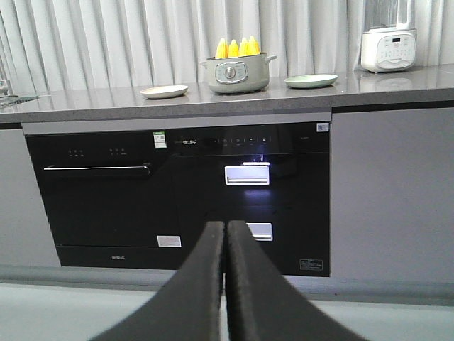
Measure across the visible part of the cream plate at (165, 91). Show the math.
True size ≈ 18.0 cm
Endpoints: (141, 94), (187, 90)
Size in the image = √((187 - 141)² + (94 - 90)²) = 46 px
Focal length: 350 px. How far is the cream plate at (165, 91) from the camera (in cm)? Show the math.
Distance = focal length × true size / size in the image = 350 × 18.0 / 46 = 137.0 cm
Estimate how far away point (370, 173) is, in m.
1.21
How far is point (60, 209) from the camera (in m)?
1.49
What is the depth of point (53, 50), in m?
1.93
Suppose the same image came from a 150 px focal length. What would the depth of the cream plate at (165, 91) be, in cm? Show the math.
Distance = focal length × true size / size in the image = 150 × 18.0 / 46 = 58.7 cm
